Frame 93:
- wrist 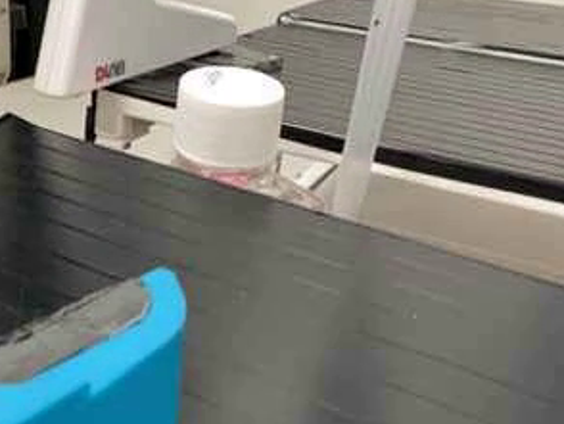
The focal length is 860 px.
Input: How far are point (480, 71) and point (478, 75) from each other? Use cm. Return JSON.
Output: {"result_cm": 0.7}
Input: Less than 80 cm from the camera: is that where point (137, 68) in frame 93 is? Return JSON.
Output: {"result": true}
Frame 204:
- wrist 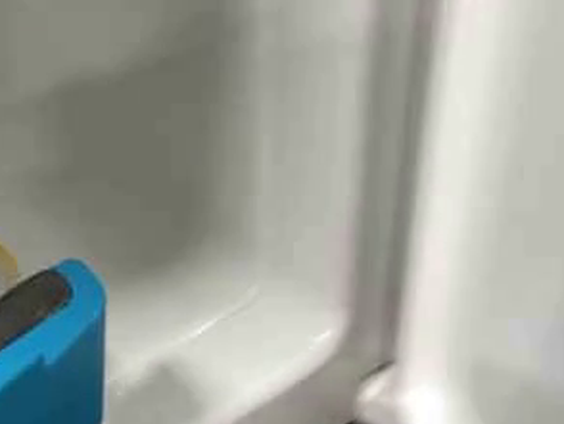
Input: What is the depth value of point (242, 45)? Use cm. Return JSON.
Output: {"result_cm": 26.9}
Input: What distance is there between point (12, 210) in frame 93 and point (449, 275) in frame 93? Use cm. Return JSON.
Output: {"result_cm": 13.7}
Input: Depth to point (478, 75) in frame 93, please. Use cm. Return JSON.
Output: {"result_cm": 49.9}
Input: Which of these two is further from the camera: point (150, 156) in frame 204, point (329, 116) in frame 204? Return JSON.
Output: {"result": "point (150, 156) in frame 204"}
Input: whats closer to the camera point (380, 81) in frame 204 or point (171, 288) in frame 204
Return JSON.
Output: {"result": "point (380, 81) in frame 204"}
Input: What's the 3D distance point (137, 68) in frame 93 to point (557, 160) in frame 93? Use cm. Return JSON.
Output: {"result_cm": 18.9}
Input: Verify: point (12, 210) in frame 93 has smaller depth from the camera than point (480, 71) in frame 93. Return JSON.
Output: {"result": true}
